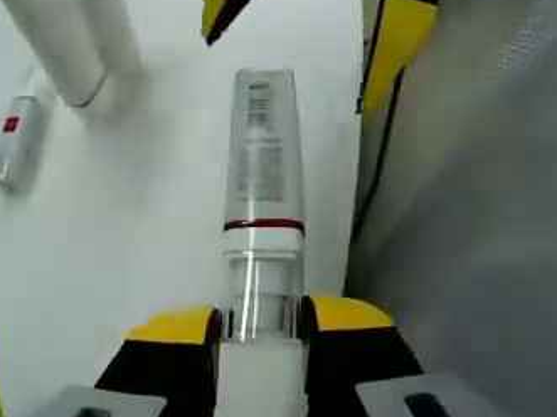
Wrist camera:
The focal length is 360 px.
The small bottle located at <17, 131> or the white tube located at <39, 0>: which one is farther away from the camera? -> That's the small bottle.
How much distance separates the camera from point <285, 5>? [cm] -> 33.3 cm, roughly.
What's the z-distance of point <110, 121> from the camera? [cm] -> Around 26.8 cm.
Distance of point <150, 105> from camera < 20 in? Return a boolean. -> true
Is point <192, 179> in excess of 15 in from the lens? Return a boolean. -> false
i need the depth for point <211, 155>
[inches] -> It's roughly 10.3 in from the lens.
